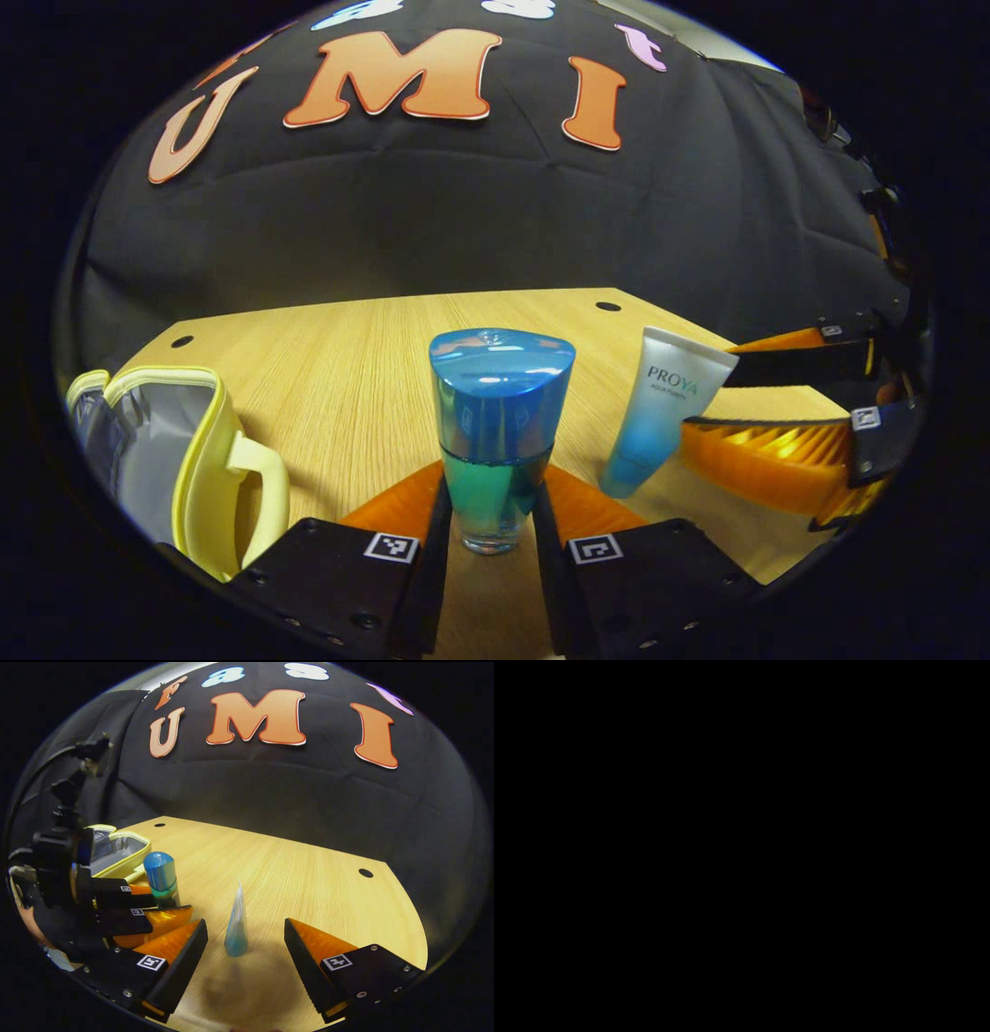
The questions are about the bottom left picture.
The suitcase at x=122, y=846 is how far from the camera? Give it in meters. Estimated at 0.413 m.
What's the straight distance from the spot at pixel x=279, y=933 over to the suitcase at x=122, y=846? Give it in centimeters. Approximately 50.8 cm.
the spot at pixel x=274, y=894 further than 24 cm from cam Yes
